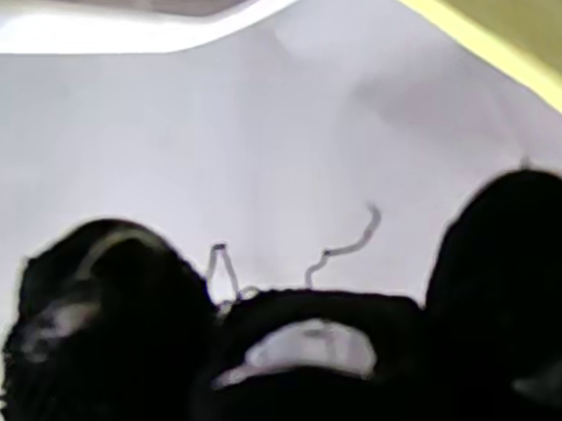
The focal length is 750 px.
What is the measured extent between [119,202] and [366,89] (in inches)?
9.54

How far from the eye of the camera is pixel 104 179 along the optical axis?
68.4 cm

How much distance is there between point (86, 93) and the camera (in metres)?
0.685

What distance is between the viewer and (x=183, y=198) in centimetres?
70.2

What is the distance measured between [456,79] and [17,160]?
37.9 cm

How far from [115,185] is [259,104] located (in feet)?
0.483

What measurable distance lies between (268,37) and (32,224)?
0.260m

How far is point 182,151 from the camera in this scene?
2.309 ft

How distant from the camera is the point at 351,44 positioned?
28.60 inches

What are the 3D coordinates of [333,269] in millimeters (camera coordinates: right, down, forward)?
(52, 57, 725)

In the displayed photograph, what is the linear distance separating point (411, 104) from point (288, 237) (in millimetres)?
172

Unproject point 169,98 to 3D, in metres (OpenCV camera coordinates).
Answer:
(-0.089, -0.095, 0.704)

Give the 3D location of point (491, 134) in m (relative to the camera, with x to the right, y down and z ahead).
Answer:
(0.198, -0.074, 0.690)

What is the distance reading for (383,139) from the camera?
720 mm

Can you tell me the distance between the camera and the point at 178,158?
0.703m

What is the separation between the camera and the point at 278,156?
72.7 centimetres

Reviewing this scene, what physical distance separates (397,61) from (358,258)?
0.626 feet

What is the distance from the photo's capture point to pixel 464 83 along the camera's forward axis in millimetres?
703
